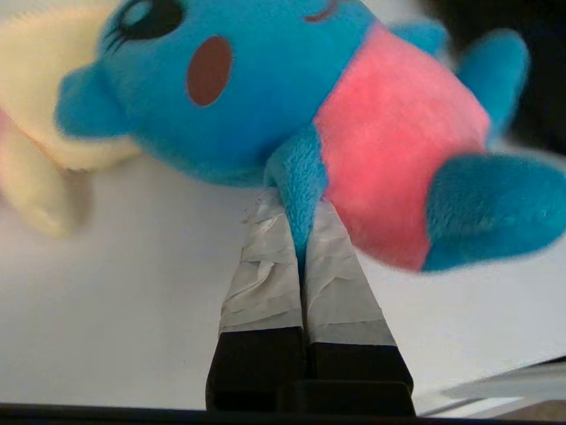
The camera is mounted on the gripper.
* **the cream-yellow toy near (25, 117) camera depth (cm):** 18
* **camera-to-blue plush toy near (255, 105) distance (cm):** 12
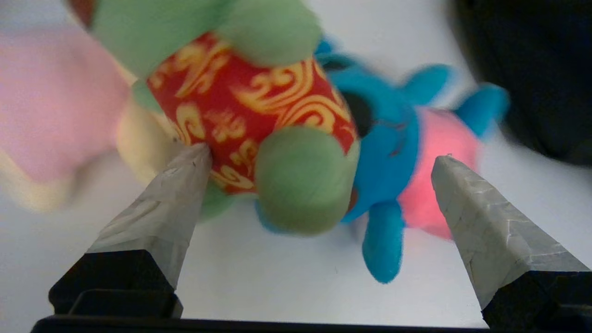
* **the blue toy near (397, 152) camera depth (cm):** 19
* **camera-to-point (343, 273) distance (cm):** 22
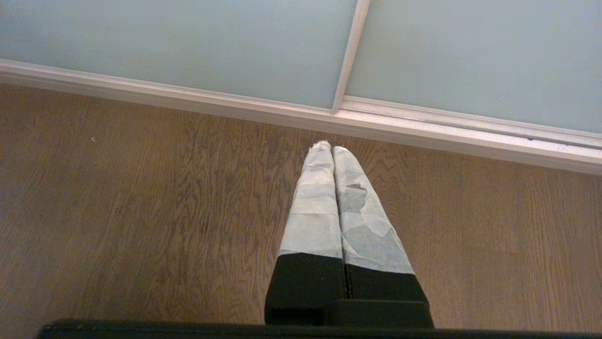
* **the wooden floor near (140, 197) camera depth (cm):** 68
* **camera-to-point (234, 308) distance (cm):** 62
